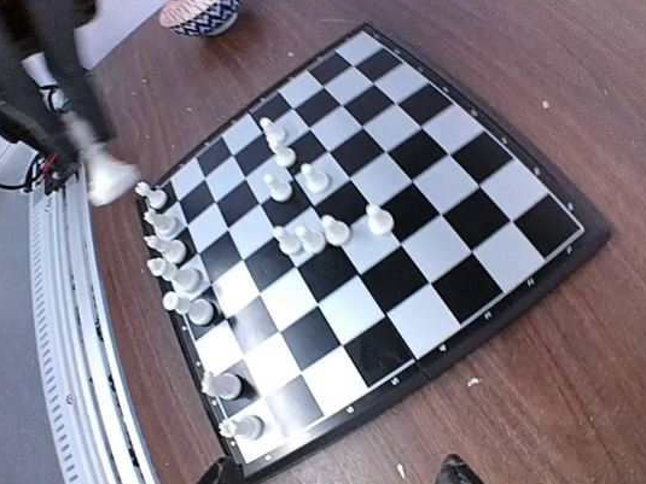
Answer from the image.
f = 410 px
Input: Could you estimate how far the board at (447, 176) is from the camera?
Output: 25.7 cm
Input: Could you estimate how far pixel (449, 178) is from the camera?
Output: 25.6 cm
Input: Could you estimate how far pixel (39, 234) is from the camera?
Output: 46.6 cm
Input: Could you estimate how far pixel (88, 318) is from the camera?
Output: 36.7 cm
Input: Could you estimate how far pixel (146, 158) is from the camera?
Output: 41.9 cm
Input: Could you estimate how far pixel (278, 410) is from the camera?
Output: 24.2 cm
